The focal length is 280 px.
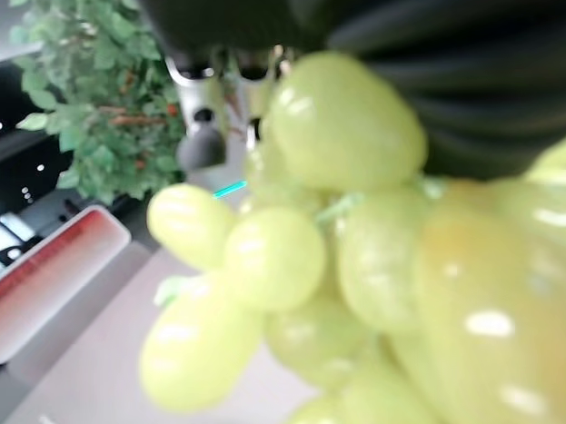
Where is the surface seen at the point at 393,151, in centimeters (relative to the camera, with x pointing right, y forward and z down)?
(2.7, 7.1, -1.5)

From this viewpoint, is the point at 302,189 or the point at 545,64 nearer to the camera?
the point at 545,64

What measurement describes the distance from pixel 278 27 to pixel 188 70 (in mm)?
45

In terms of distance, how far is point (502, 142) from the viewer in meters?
0.063

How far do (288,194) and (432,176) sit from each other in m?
0.045

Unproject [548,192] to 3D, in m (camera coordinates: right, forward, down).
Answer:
(0.063, 0.066, -0.005)

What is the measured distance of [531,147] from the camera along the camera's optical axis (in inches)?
2.56

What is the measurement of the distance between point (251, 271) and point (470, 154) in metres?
0.063

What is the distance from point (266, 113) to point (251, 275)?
0.069 m

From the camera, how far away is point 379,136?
70 millimetres

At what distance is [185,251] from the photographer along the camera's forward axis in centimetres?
10.6

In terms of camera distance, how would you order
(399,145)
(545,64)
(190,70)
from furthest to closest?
(190,70) → (399,145) → (545,64)

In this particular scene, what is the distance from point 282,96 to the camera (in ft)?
0.248

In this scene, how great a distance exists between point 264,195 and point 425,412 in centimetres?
8.0

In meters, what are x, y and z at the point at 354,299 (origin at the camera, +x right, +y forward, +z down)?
(0.020, 0.076, 0.024)

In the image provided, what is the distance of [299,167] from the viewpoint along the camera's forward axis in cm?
7.9

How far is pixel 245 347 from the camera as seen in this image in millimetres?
86

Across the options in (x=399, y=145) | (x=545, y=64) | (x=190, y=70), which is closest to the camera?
(x=545, y=64)

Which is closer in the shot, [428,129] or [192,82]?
[428,129]

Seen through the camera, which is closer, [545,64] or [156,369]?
[545,64]

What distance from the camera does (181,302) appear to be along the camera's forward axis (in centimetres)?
8.8

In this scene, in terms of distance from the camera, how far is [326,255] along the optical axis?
8.5cm

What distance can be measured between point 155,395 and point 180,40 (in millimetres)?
103
